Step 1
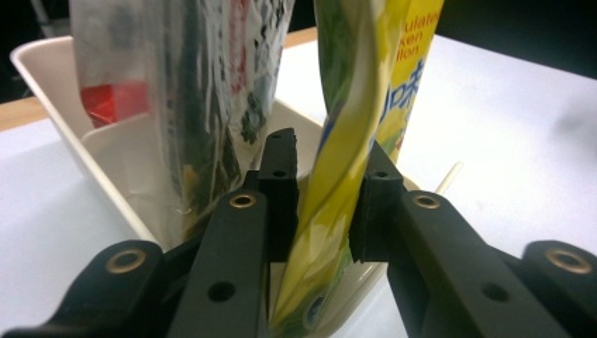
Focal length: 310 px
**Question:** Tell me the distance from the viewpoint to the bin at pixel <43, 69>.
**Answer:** 189 millimeters

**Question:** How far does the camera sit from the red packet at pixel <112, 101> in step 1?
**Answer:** 185 millimeters

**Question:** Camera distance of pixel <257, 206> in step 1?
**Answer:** 75 millimeters

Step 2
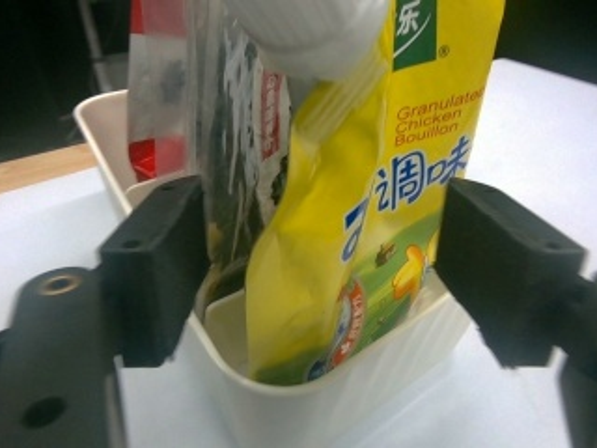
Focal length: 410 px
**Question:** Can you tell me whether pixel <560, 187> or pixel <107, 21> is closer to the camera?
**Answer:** pixel <560, 187>

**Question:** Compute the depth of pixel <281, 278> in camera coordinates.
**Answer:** 93 millimeters

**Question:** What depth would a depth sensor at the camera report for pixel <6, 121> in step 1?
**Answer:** 310 millimeters

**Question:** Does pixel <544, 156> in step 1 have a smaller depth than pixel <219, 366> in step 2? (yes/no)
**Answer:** no

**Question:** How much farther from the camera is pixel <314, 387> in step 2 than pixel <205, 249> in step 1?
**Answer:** 51 millimeters

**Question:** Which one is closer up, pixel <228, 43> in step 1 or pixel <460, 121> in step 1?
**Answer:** pixel <228, 43> in step 1

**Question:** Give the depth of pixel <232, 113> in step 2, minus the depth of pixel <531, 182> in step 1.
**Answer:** -149 millimeters

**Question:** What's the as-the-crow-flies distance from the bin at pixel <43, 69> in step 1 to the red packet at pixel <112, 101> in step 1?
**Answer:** 50 millimeters

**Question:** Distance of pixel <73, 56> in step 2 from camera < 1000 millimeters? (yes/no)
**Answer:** no

